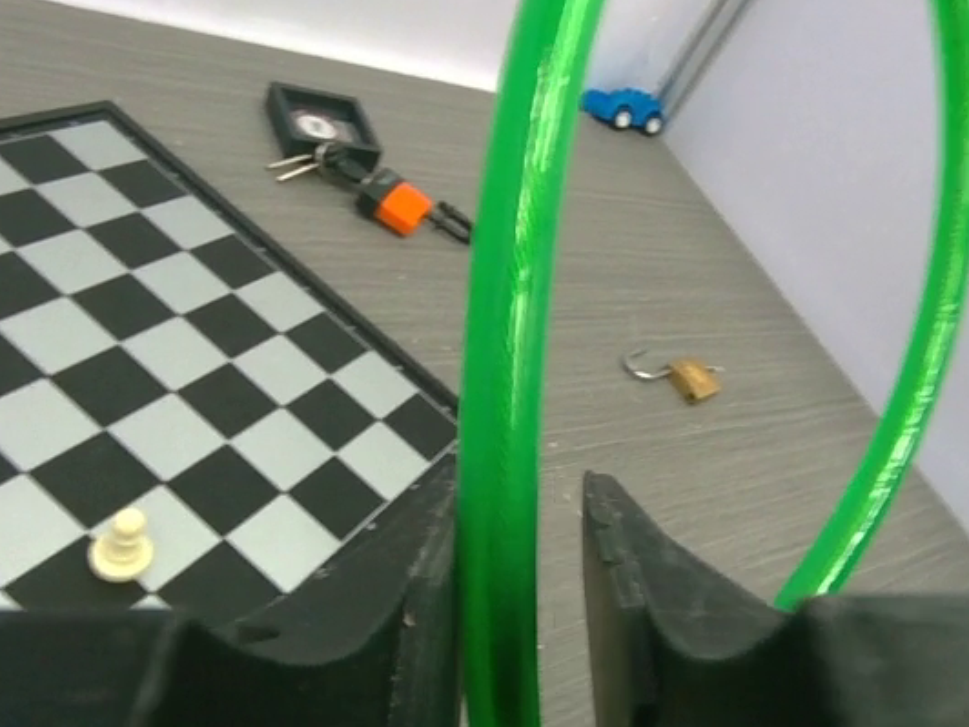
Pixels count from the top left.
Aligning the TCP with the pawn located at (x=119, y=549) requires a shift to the left.
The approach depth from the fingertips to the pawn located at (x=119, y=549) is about 64 millimeters.
